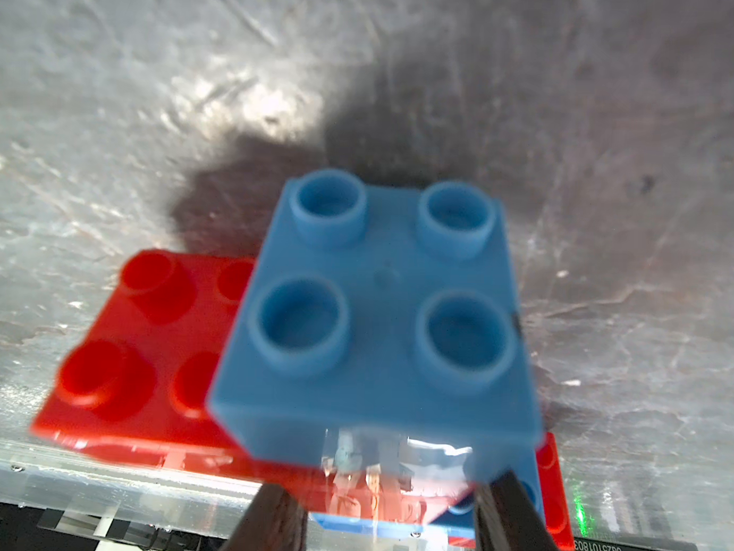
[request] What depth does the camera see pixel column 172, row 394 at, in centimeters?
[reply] around 5.9 centimeters
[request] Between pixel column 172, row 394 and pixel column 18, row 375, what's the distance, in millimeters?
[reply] around 153 millimeters
